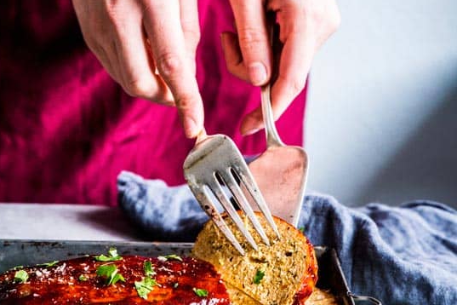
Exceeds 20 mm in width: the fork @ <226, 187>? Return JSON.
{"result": true}
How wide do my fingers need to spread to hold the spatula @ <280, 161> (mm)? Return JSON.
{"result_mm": 45}
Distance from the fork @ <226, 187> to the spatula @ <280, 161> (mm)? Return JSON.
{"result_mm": 46}
